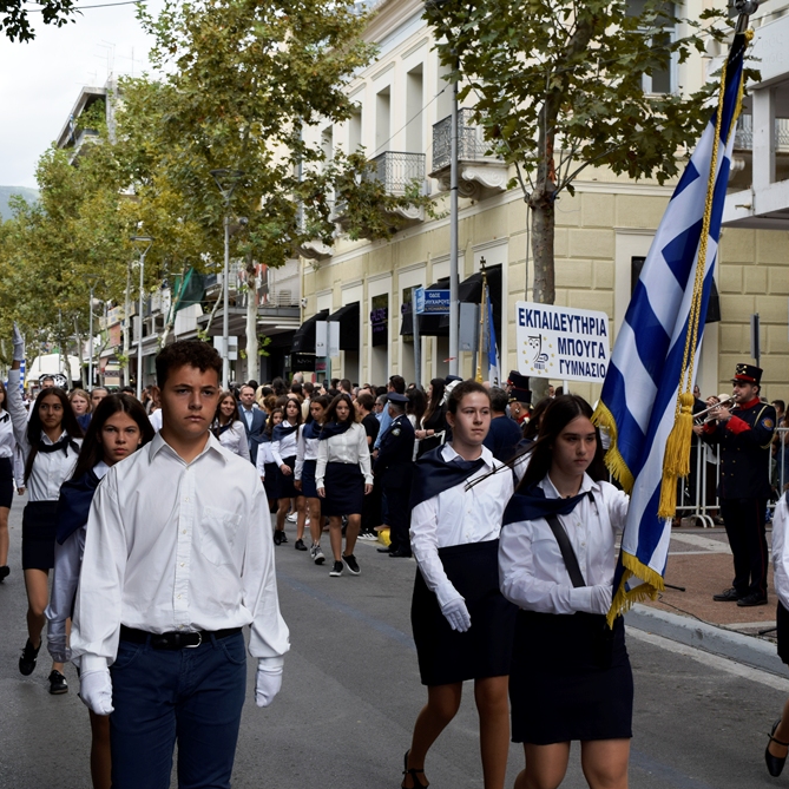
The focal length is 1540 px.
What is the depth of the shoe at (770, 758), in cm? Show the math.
Opposite edges: (780, 720), (769, 774)
Real span across the line of sight ~ 23.7 cm
Apparent span = sqrt((780 - 769)**2 + (774 - 720)**2) = 55 px
Depth = focal length * real span / apparent span = 1540 * 23.7 / 55 = 663.6 cm
